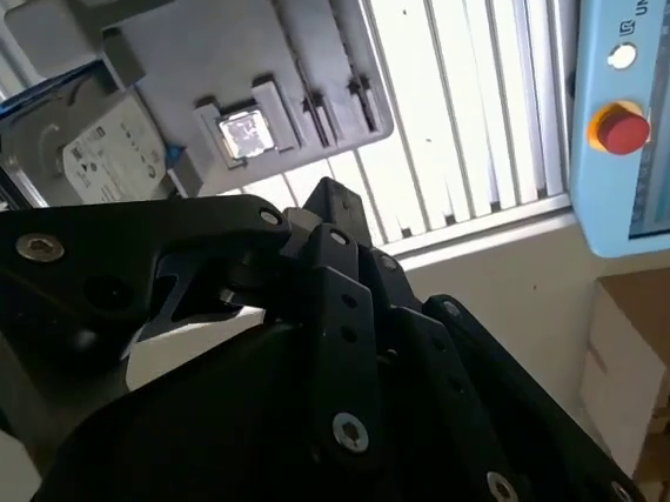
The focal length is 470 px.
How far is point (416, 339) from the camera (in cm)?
8.9
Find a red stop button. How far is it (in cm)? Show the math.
Position in the image: (623, 131)
Endpoints: (601, 121), (643, 144)
Span in the image = √((643 − 601)² + (144 − 121)²) = 48 px
Real span ≈ 3.2 cm
Depth = focal length × real span ÷ span in the image = 470 × 3.2 ÷ 48 = 31.3 cm
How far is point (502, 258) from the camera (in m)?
0.45
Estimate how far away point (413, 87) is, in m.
0.35
